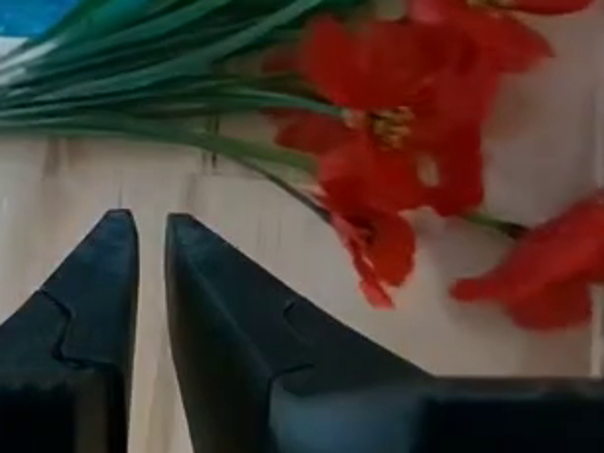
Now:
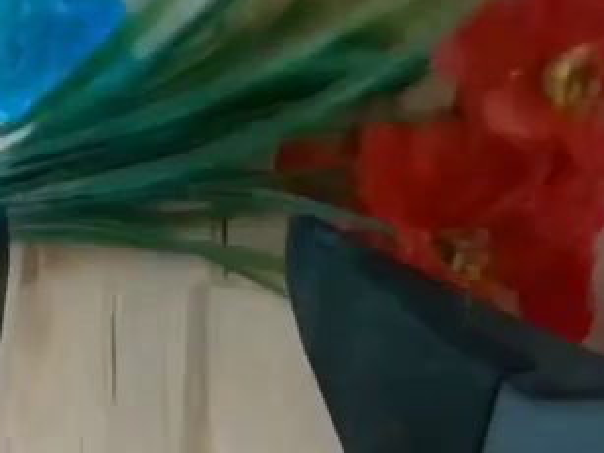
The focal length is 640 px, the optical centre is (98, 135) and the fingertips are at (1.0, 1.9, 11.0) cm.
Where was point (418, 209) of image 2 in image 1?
[357, 95]
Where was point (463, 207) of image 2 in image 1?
[392, 92]
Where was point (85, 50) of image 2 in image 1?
out of view
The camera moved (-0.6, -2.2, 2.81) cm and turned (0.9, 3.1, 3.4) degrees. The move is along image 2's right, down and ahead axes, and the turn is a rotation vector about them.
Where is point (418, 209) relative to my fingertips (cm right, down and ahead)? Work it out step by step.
Match in image 1: (357, 95)
Lens distortion: small
Without the rotation = (357, 95) rotated by (-0.9, -3.1, -3.4) degrees = (315, 92)
Disparity in y = 92 - 209 = -117 px
Pixels from centre = 92 - 135 = -43 px
Depth = (focal length * move down - pixels from centre * move ahead) / disparity = (640 * (-2.2) - (-43) * 2.81) / (-117) = (-1408 - (-120.83)) / (-117) = -1287.17 / (-117) = 11.0 cm
Right of the camera = (x - centre x) * depth / focal length = (418 - 98) * 11.0 / 640 = 5.5 cm
Down from the camera = (y - centre y) * depth / focal length = (209 - 135) * 11.0 / 640 = 1.3 cm
Offset = (right, down, depth) - fingertips = (5.5, 1.3, 11.0) - (1.0, 1.9, 11.0) = (4.5, -0.6, 0.0) cm
Between the fingers? maybe
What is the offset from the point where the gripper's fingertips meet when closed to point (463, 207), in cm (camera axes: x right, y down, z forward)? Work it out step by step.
Match in image 1: (392, 92)
Lens distortion: small
Without the rotation = (392, 92) rotated by (-0.9, -3.1, -3.4) degrees = (348, 87)
Disparity in y = 87 - 207 = -120 px
Pixels from centre = 87 - 135 = -48 px
Depth = (focal length * move down - pixels from centre * move ahead) / disparity = (640 * (-2.2) - (-48) * 2.81) / (-120) = (-1408 - (-134.88)) / (-120) = -1273.12 / (-120) = 10.6 cm
Right of the camera = (x - centre x) * depth / focal length = (463 - 98) * 10.6 / 640 = 6.0 cm
Down from the camera = (y - centre y) * depth / focal length = (207 - 135) * 10.6 / 640 = 1.2 cm
Offset = (right, down, depth) - fingertips = (6.0, 1.2, 10.6) - (1.0, 1.9, 11.0) = (5.0, -0.7, -0.4) cm
Between the fingers? no
